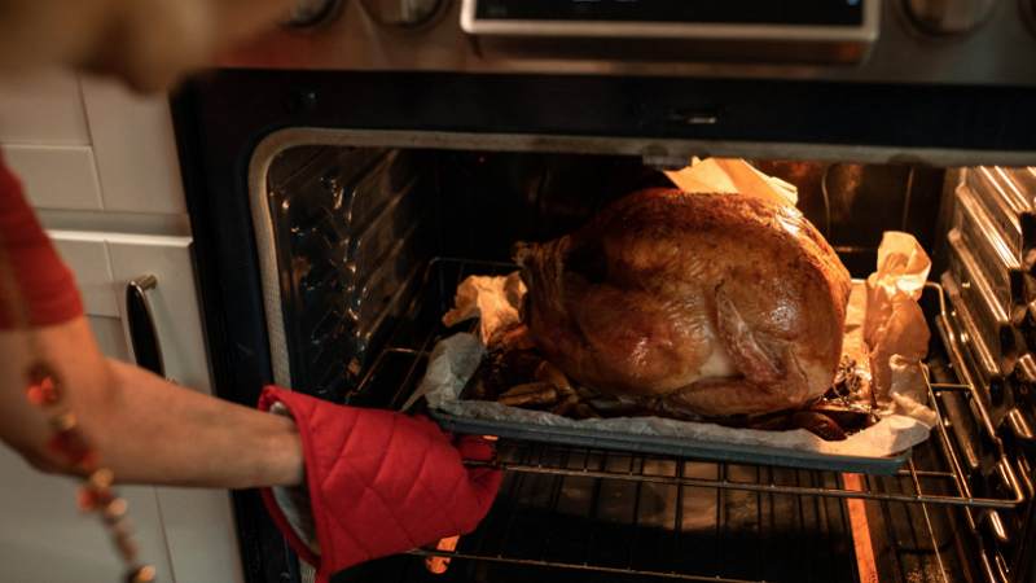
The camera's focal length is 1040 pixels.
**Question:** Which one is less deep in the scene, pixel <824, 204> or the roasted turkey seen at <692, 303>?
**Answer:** The roasted turkey seen at <692, 303>.

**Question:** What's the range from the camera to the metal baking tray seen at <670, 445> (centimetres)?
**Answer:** About 81.5 cm.

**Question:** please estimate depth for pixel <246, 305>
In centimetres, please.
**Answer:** About 76.8 cm.

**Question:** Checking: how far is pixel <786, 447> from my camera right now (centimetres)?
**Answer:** About 80.9 cm.

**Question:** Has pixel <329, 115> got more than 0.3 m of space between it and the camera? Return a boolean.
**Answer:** True

